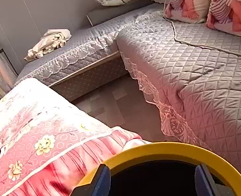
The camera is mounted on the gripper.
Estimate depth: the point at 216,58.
Looks like 64.3 cm.
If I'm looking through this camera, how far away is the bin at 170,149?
Somewhere near 28.1 cm.
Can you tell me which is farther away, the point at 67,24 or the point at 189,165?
The point at 67,24 lies farther out.
